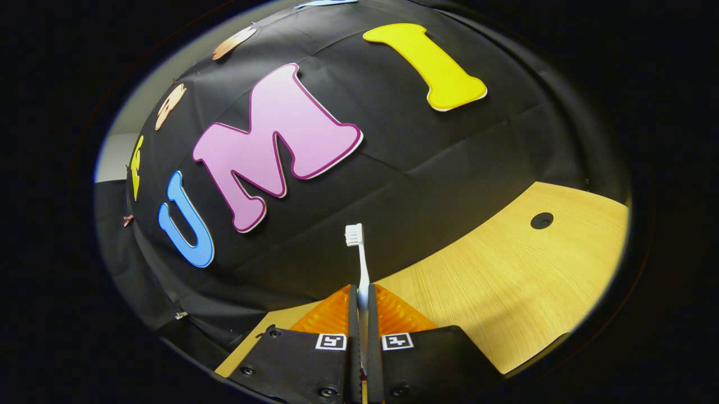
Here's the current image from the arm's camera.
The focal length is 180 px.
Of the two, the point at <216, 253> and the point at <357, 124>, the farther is the point at <216, 253>.
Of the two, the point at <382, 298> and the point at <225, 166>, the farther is the point at <225, 166>.
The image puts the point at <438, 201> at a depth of 0.32m.
